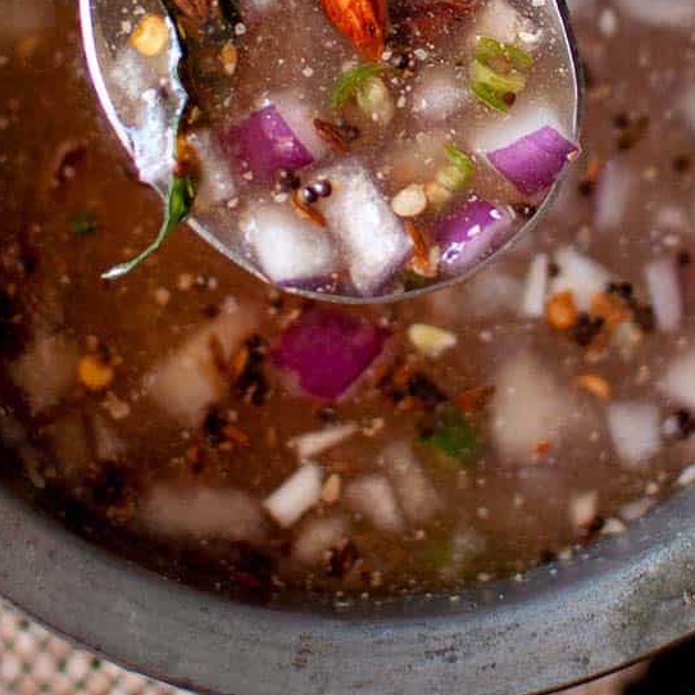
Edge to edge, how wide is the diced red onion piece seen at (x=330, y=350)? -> 1.0 cm.
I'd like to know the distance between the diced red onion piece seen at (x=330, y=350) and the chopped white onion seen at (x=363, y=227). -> 2.1 cm.
